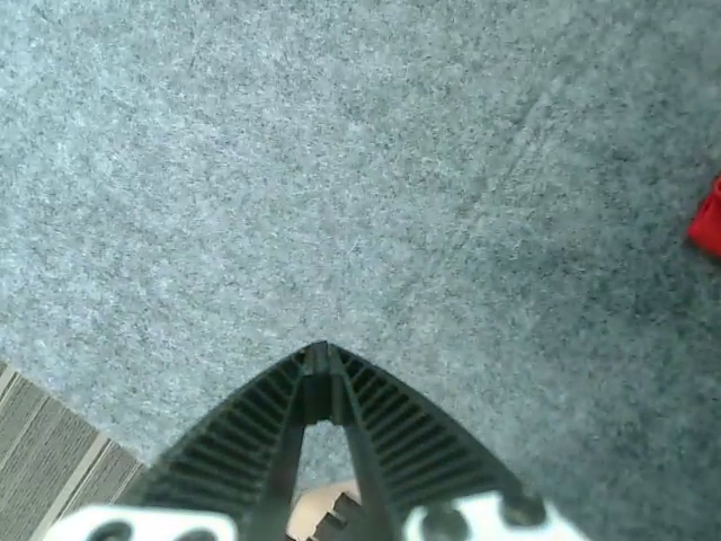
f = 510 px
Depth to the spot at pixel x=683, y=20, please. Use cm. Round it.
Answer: Maybe 20 centimetres.
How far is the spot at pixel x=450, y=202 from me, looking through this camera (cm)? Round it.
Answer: Roughly 22 centimetres.
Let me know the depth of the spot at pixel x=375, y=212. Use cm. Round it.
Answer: Approximately 22 centimetres.
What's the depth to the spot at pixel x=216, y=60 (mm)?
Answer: Roughly 224 millimetres from the viewpoint.
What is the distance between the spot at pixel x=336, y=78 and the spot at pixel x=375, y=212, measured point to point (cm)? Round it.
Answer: Close to 6 centimetres.
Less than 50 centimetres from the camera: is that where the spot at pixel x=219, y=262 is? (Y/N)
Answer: Y
